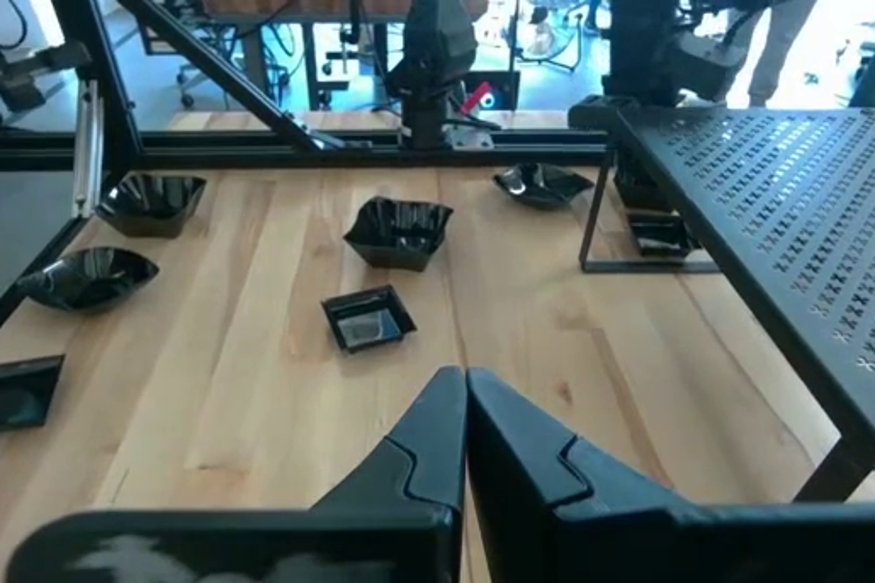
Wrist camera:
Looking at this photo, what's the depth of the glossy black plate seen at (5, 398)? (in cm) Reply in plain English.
The glossy black plate seen at (5, 398) sits about 38.1 cm away.
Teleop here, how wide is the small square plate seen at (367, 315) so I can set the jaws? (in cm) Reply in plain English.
It's about 6.0 cm across.
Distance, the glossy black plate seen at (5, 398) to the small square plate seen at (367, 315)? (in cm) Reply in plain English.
The distance is about 26.2 cm.
